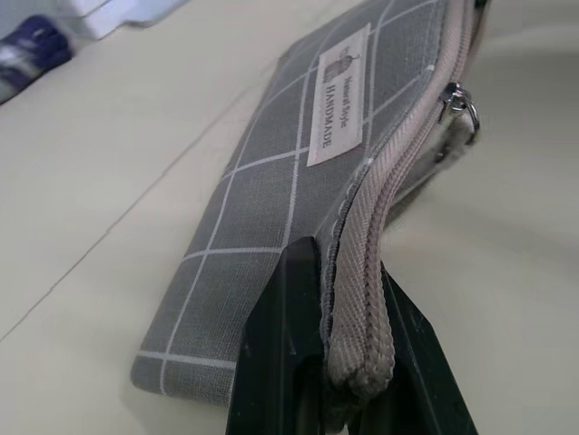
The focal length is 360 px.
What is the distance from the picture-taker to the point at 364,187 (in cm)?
7.4

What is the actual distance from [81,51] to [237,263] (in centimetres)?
45.6

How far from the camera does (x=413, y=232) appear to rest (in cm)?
12.5

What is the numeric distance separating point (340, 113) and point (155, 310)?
105 mm

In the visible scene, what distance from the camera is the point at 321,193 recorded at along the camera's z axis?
0.115 m

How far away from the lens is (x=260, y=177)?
14.5cm

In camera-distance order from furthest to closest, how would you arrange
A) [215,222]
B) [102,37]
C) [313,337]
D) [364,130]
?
[102,37], [215,222], [364,130], [313,337]

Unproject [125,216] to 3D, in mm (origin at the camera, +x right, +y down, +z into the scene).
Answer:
(-91, -1, 199)

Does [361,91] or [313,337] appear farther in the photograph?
[361,91]

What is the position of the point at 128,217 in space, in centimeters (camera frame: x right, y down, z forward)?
(-8.9, 0.0, 19.8)

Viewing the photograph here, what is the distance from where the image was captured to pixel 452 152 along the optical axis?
0.108m

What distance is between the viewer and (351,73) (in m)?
0.130

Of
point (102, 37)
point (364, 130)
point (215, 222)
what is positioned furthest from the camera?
point (102, 37)

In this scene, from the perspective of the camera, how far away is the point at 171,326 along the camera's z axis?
131mm

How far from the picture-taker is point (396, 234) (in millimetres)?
126

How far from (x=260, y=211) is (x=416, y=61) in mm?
71

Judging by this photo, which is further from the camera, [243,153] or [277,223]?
[243,153]

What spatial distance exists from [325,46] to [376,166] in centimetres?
9.8

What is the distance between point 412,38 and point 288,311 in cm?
9.4

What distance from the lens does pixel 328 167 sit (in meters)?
0.117

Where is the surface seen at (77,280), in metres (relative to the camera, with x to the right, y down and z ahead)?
(-0.105, 0.031, 0.177)

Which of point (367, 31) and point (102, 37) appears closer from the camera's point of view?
point (367, 31)
